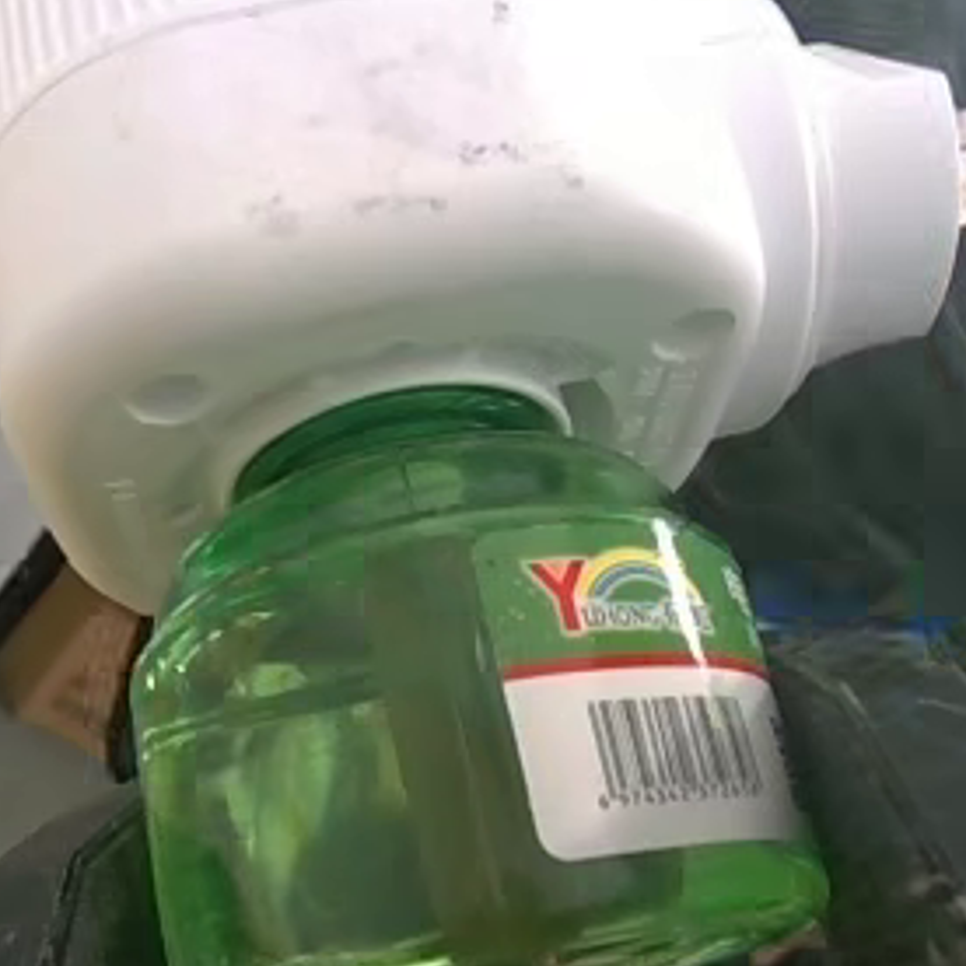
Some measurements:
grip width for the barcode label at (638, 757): 0.4 inches.
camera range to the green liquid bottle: 3.0 inches.
